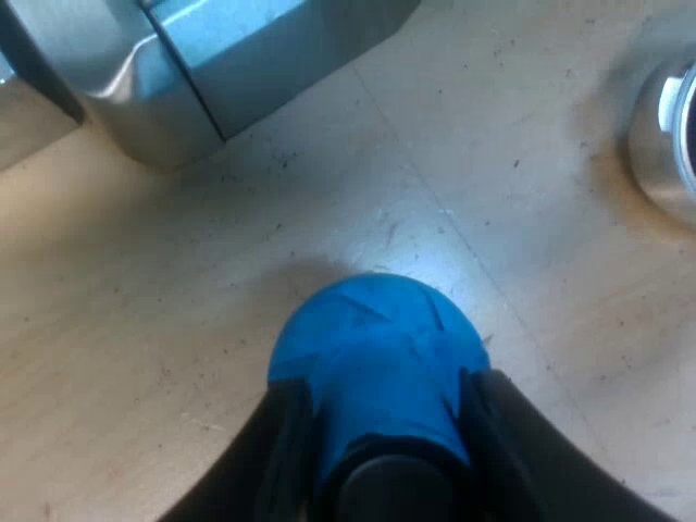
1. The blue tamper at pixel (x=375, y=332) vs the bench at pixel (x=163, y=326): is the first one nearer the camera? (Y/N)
Y
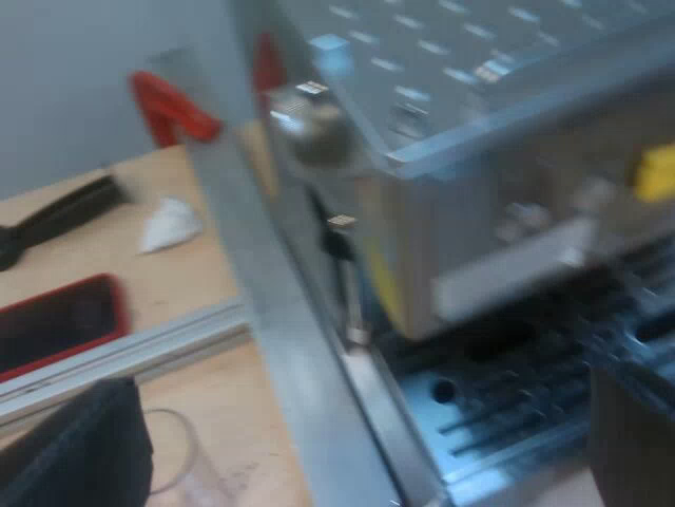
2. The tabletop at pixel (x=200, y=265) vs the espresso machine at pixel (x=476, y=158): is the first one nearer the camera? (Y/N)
N
